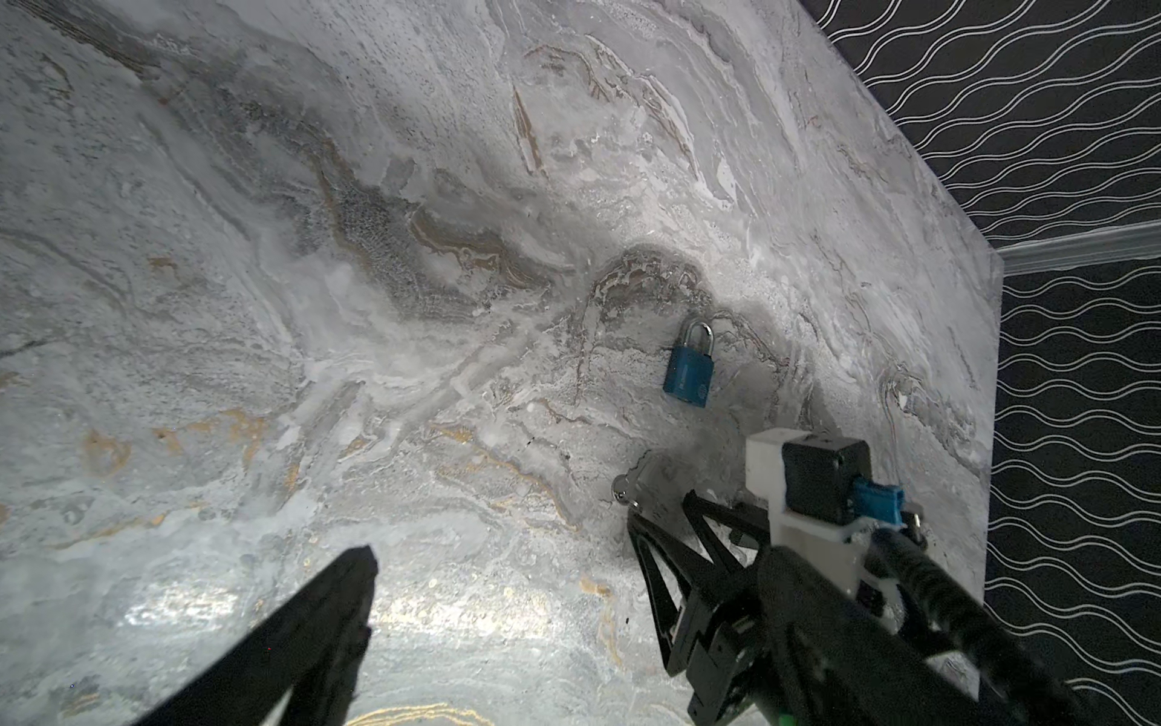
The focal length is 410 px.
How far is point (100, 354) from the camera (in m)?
0.162
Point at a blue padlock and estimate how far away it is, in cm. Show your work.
Location: (691, 364)
Edge pixels: (683, 401), (702, 319)
Span in pixels = √((702 - 683)² + (401 - 319)²) = 84 px
Real span ≈ 6.6 cm
Distance from the camera = focal length × real span / span in pixels = 410 × 6.6 / 84 = 32.2 cm
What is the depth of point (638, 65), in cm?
30.6
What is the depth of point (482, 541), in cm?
23.4
